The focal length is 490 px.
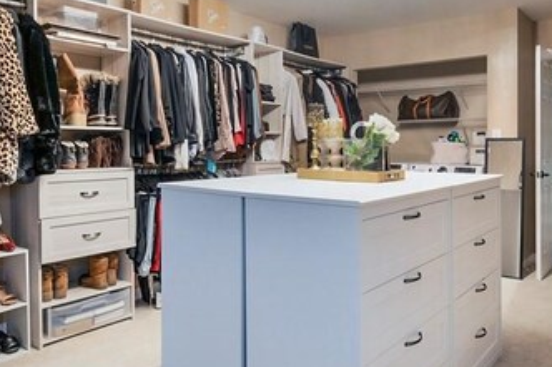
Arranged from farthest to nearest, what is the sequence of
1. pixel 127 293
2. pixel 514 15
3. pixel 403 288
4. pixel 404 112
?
pixel 404 112 → pixel 514 15 → pixel 127 293 → pixel 403 288

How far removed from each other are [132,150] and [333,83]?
91.3 inches

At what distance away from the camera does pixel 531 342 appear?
2810mm

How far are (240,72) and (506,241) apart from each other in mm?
2670

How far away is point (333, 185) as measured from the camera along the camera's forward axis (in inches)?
76.3

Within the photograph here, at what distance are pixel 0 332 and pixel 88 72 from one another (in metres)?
1.68

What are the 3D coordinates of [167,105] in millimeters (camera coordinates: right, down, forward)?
(-725, -528, 3260)

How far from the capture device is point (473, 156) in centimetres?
464

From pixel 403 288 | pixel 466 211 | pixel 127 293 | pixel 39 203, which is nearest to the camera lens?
pixel 403 288

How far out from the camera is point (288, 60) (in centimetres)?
471

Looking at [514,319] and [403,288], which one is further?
[514,319]

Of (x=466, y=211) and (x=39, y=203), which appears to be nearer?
(x=466, y=211)

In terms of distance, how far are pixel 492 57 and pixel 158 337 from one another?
11.8 feet

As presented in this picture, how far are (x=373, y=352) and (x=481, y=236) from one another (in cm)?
108

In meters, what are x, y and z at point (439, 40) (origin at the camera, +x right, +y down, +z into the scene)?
(1.58, -1.38, 4.63)

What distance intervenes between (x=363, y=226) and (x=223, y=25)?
9.34 feet

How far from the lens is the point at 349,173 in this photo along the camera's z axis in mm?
2065

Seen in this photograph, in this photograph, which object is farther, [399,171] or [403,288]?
[399,171]

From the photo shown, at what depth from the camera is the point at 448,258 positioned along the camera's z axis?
1976mm

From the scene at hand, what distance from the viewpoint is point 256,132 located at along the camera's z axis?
3876 mm

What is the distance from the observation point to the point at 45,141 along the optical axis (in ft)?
8.76

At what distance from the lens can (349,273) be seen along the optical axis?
1434 mm

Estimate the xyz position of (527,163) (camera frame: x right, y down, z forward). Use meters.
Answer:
(2.26, -0.19, 4.37)
